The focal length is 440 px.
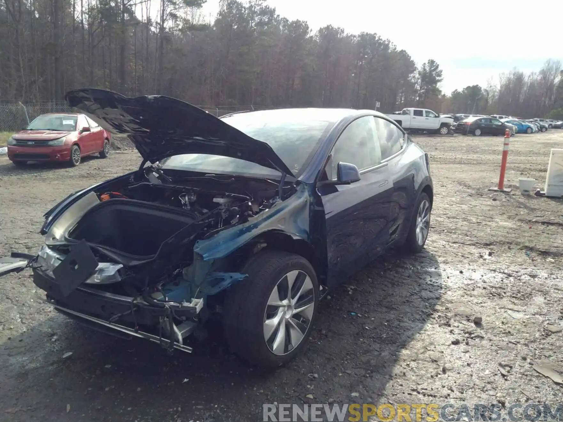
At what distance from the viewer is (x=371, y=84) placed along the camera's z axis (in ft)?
228

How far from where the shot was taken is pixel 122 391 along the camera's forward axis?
2688mm

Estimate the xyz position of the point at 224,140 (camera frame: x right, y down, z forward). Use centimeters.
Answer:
(-41, -52, 317)

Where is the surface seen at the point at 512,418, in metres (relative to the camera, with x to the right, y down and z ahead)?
(1.35, 1.22, 2.61)

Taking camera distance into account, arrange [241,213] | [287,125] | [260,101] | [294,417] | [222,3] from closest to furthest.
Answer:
[294,417]
[241,213]
[287,125]
[222,3]
[260,101]

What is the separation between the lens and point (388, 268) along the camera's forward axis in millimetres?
4846

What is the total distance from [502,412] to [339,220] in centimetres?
163

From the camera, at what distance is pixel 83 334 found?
333 centimetres

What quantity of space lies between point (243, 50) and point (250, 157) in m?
44.7

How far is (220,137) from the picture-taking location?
3.15 metres

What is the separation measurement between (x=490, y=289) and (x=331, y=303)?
66.6 inches

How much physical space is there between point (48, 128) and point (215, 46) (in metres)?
36.0

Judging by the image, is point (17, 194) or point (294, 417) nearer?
point (294, 417)

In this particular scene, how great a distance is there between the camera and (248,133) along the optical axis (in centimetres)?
405

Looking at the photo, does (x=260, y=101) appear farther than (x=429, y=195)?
Yes

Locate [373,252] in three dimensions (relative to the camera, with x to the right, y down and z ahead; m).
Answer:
(0.85, 0.39, 4.10)

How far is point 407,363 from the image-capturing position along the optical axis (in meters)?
3.10

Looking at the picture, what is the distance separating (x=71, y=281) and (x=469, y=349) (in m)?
2.82

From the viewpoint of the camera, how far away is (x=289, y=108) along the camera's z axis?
182 inches

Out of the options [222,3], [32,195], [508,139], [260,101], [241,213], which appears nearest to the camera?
[241,213]

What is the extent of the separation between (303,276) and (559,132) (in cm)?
6004

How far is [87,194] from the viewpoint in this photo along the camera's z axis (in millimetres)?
3601

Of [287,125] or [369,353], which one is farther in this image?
[287,125]
